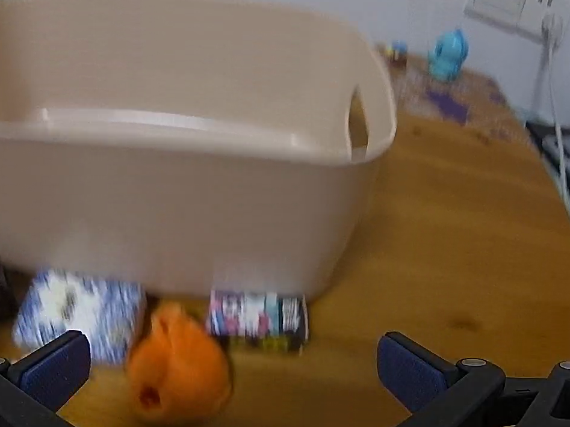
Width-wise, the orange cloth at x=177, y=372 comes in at 51mm.
